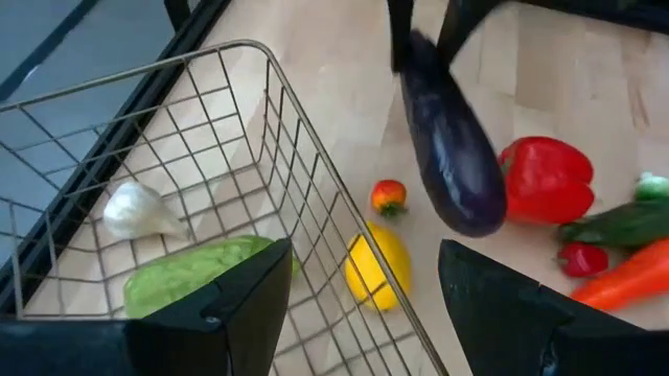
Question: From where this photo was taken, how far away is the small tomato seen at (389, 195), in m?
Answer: Roughly 0.297 m.

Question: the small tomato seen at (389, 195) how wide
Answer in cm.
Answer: Looks like 3.2 cm.

